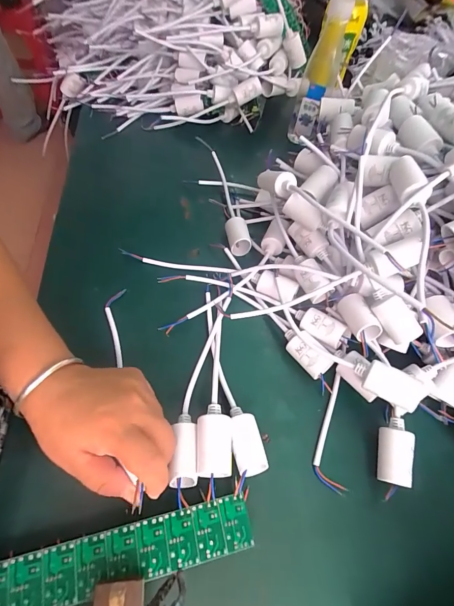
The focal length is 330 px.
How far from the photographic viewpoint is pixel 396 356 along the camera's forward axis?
1.100 feet

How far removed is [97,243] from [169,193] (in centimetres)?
13.1

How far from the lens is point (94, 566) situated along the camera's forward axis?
0.742 feet

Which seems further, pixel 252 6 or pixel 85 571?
pixel 252 6

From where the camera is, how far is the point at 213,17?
542 mm

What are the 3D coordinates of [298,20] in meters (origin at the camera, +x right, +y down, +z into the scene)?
(0.120, -0.479, 0.565)

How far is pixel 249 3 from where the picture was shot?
1.740 ft

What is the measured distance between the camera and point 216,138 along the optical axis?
0.575m

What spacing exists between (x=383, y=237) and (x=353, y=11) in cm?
40.1

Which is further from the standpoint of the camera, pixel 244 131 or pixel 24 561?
pixel 244 131

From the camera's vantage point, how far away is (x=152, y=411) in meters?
0.249

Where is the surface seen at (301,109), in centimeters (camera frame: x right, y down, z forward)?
(12.0, -31.1, 53.4)

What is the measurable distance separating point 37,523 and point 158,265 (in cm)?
26.4

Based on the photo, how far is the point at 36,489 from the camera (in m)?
0.263

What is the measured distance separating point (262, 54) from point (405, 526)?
0.664 meters

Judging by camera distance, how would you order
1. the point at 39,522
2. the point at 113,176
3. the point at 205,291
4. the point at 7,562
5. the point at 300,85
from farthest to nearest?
the point at 300,85
the point at 113,176
the point at 205,291
the point at 39,522
the point at 7,562

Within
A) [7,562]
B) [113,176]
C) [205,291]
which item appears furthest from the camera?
[113,176]

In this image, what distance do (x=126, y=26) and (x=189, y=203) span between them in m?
0.390

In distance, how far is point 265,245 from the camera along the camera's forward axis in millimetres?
403

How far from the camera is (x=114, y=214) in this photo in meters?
0.460

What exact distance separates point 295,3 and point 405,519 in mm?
767

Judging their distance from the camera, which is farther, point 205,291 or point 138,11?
point 138,11

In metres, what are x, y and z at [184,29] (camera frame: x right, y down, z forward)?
(-0.069, -0.443, 0.540)
